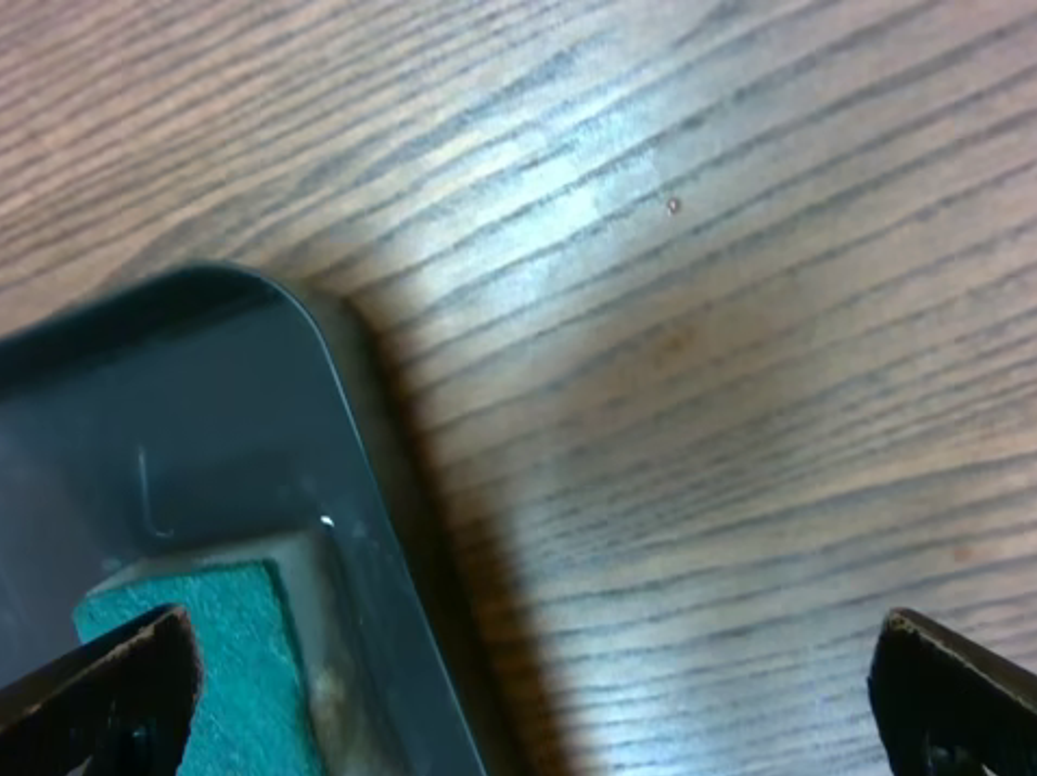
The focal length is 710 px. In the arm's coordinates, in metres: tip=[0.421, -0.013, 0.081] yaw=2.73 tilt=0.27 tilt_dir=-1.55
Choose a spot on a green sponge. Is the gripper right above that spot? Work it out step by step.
Green sponge: pixel (250, 725)
Going straight down, the gripper lands at: (572, 462)
Error right in the image ~ -0.076 m
Error up in the image ~ -0.061 m
Image right, in the arm's axes = (cos(yaw), sin(yaw)) = (cos(2.73), sin(2.73)) = (-0.916, 0.400)
Image up, in the arm's axes = (-sin(yaw), cos(yaw)) = (-0.400, -0.916)
Move = error right * image right + error up * image up = -0.076 * (-0.916, 0.400) + (-0.061) * (-0.400, -0.916) = (0.094, 0.025) m
New position = tip + move = (0.421, -0.013) + (0.094, 0.025) = (0.515, 0.012) m
Distance to move = sqrt(0.094**2 + 0.025**2) = 0.097 m
Lined up (within 0.02 m)? 0.097 >= 0.02, so no
